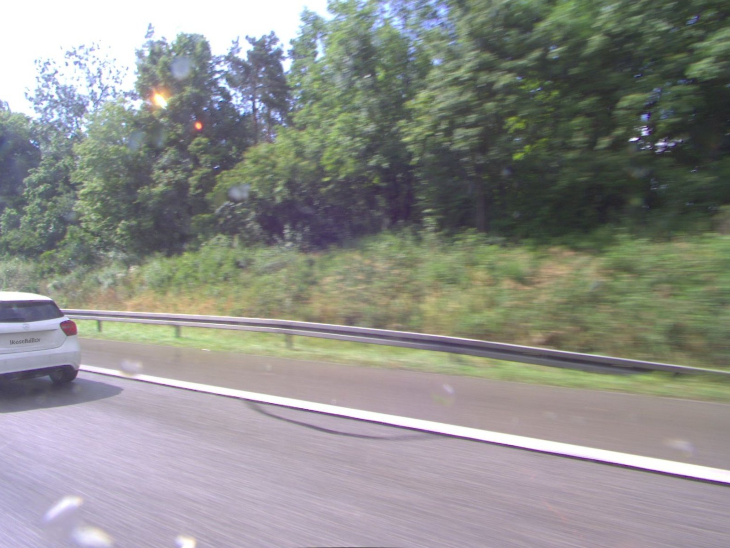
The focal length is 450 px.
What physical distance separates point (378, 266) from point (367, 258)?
1.00 metres

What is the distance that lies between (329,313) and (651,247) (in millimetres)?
8427

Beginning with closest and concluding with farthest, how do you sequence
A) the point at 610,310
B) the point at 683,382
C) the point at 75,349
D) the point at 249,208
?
1. the point at 75,349
2. the point at 683,382
3. the point at 610,310
4. the point at 249,208

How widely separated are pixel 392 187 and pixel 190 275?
9878 mm

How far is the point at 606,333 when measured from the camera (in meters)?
9.50

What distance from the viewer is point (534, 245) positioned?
46.6 ft

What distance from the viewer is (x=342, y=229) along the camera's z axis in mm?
19460

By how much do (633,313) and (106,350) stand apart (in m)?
12.0

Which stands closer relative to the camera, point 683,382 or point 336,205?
point 683,382

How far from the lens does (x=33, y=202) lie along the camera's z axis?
3221 centimetres

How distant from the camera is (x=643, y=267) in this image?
1041 cm

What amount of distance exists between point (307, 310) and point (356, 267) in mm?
2221

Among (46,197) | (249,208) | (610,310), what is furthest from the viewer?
(46,197)

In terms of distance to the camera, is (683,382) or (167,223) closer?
(683,382)

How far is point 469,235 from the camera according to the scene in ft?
50.2

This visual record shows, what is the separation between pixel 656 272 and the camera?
10.2 m

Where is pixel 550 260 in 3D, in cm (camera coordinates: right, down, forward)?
(516, -35, 1271)

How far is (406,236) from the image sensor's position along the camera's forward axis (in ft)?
56.9

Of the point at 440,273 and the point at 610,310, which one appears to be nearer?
the point at 610,310

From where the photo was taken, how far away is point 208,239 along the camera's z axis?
21.3 m

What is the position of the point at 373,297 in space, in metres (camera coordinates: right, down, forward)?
(0.23, 0.66, 12.77)

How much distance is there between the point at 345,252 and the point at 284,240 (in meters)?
5.91

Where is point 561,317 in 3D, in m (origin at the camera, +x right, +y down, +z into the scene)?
(4.43, 0.95, 10.30)
